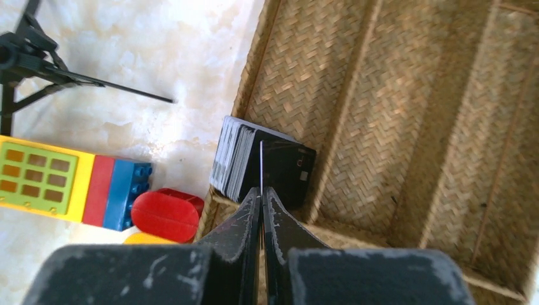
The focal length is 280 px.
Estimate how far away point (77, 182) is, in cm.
24.8
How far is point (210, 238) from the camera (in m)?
0.080
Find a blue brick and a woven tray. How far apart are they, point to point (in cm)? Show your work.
Blue brick: pixel (131, 171), depth: about 24.7 cm
Woven tray: pixel (395, 81), depth: about 27.0 cm
Gap across the image: about 26.4 cm
Depth gap = 27.0 - 24.7 = 2.3 cm
Straight-line distance = sqrt(gap across the image^2 + depth gap^2) = sqrt(26.4^2 + 2.3^2) = 26.5 cm
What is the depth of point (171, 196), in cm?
24.8
